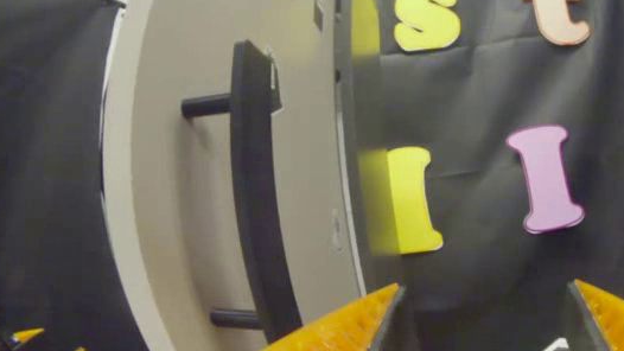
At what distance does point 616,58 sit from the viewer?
67.5cm

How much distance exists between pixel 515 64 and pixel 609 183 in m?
0.42

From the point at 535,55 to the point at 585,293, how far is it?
2.959 feet

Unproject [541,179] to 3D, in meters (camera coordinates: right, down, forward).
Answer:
(0.511, 0.018, 0.743)

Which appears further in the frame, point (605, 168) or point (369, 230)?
point (605, 168)

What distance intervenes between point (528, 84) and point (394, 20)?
0.42m

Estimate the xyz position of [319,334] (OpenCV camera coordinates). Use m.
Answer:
(-0.003, 0.061, 0.122)

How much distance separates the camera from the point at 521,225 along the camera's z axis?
0.77 meters

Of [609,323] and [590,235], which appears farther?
[590,235]

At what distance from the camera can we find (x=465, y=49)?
88.5cm

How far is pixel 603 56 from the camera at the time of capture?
0.69 m

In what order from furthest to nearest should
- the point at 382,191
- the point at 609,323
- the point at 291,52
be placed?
the point at 382,191 → the point at 291,52 → the point at 609,323

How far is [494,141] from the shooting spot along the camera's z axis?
827mm

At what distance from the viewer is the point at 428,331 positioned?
86.3 centimetres

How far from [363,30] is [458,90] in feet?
1.53

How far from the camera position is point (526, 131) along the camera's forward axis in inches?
30.37

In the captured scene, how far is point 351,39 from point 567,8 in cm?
75.3

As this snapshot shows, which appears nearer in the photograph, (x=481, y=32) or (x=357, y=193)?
(x=357, y=193)

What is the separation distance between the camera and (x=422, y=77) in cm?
90.6

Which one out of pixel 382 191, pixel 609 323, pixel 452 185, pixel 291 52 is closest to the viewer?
pixel 609 323

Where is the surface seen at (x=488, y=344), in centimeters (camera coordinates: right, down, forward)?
(38.8, 49.7, 80.0)

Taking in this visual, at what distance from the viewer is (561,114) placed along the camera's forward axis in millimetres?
737

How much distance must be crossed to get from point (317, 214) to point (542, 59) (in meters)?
0.79
